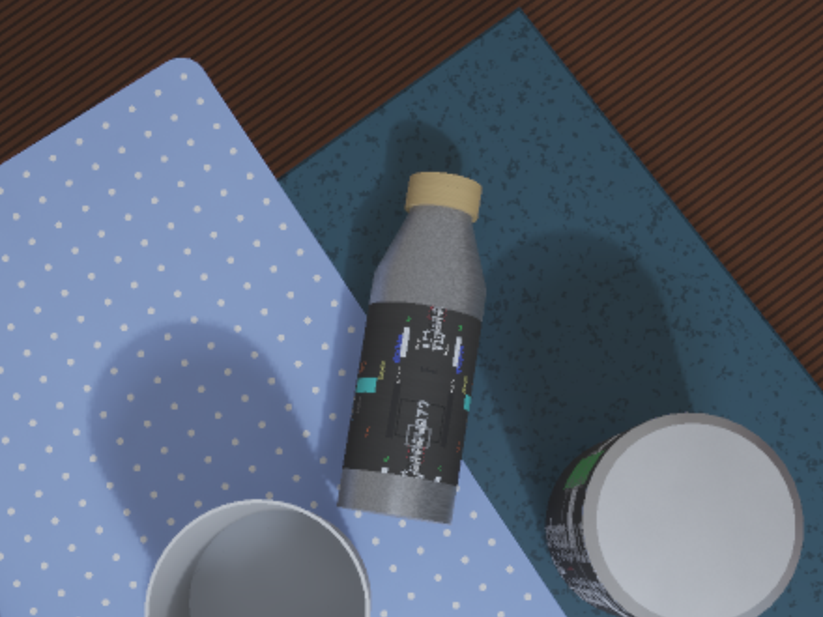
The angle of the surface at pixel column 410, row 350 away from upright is 81 deg.
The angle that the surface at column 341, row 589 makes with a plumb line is 90 deg.
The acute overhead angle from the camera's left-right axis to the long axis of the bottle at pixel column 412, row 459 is 81 deg.
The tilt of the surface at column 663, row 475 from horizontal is 0 deg.
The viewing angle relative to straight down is 10 deg.
